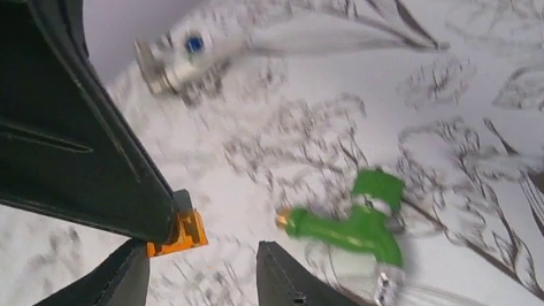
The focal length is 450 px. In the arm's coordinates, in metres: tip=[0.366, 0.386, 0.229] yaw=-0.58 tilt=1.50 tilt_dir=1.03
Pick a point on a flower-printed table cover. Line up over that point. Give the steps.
Flower-printed table cover: pixel (416, 61)
Spot straight below the gripper: (192, 250)
Gap right in the image ~ 0.125 m
Gap up in the image ~ 0.279 m
Image right, in the arm's axes = (cos(yaw), sin(yaw)) = (cos(-0.58), sin(-0.58)) = (0.836, -0.548)
Image up, in the arm's axes = (-sin(yaw), cos(yaw)) = (0.548, 0.836)
Move = gap right * image right + gap up * image up = 0.125 * (0.836, -0.548) + 0.279 * (0.548, 0.836) = (0.257, 0.165) m
New position = tip + move = (0.366, 0.386) + (0.257, 0.165) = (0.623, 0.551) m
Distance to move = sqrt(0.257**2 + 0.165**2) = 0.305 m
Lined up already (within 0.02 m)? 0.305 >= 0.02, so no
